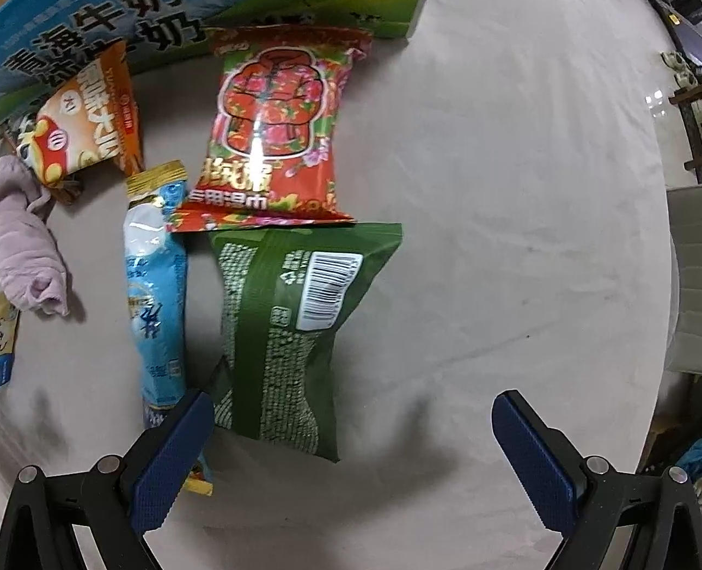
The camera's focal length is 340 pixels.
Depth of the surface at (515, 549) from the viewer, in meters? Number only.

0.152

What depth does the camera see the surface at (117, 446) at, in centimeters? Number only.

14.1

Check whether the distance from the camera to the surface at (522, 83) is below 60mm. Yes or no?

no

